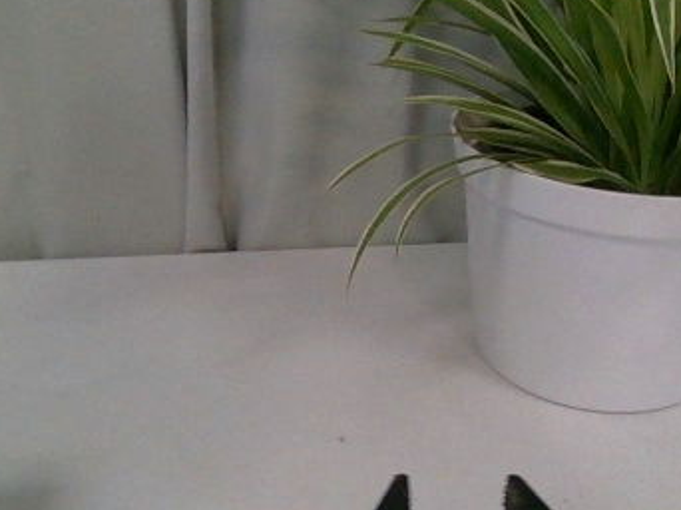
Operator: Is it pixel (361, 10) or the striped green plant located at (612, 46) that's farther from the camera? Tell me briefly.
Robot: Pixel (361, 10).
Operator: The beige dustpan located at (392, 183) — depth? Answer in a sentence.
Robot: The camera can't see the beige dustpan from here.
